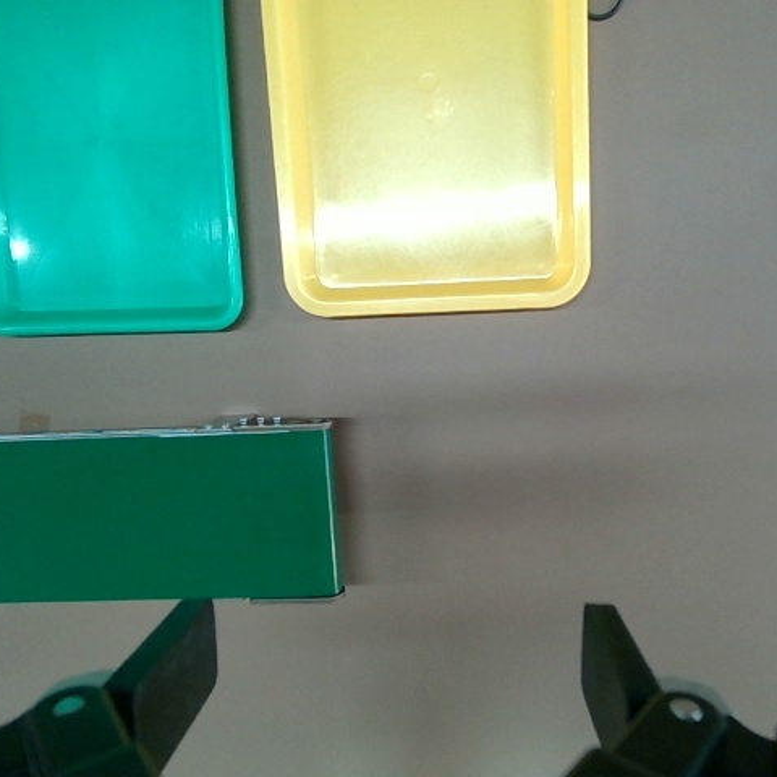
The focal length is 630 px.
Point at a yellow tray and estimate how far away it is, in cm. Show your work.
Position in the image: (433, 117)
Opposite edges: (276, 158), (588, 155)
Apparent size = √((588 - 276)² + (158 - 155)²) = 312 px
Actual size ≈ 26.3 cm
Distance = focal length · actual size / apparent size = 630 · 26.3 / 312 = 53.1 cm
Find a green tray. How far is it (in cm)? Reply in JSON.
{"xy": [83, 112], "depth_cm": 55.2}
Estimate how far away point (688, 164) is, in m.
0.54
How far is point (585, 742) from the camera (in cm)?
63.4
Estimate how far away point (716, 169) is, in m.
0.54
